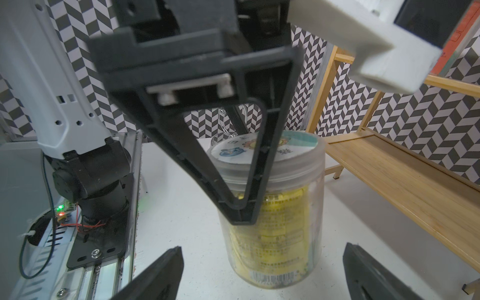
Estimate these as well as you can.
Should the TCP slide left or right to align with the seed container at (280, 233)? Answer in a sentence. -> That's right.
